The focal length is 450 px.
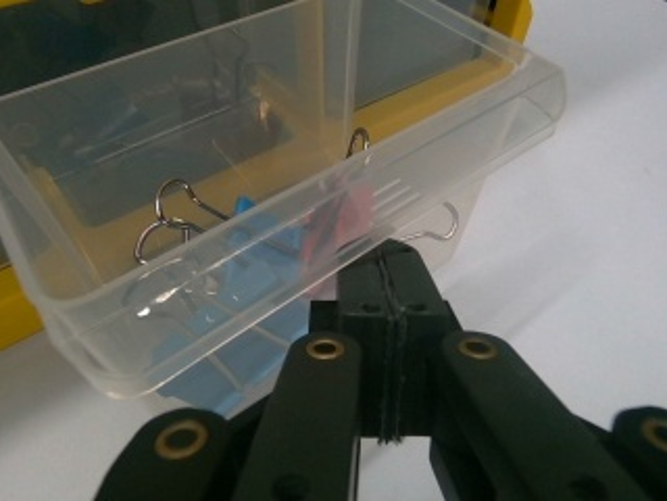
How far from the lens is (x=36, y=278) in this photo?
0.225 feet

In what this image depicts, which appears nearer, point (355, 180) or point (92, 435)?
point (355, 180)

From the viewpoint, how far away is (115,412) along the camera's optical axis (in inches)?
6.19

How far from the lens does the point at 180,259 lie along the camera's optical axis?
70 millimetres

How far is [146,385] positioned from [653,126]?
1.009 ft

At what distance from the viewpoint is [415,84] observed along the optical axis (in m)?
0.24

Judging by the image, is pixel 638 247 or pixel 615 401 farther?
pixel 638 247

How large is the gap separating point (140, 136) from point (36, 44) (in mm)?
39

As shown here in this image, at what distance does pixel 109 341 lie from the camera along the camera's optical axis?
0.216 feet

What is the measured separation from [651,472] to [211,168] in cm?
17.1

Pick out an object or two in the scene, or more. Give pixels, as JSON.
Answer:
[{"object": "clear plastic drawer", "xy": [228, 197]}]

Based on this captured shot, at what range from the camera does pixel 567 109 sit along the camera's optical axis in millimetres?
275

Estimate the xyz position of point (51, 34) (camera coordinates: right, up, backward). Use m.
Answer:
(-0.081, 0.062, -0.128)

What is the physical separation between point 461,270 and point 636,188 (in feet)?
0.37

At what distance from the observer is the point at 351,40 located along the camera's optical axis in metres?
0.15

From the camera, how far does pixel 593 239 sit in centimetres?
21.1

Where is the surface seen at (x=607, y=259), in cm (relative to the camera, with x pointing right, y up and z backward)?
(12.3, -0.4, -20.4)
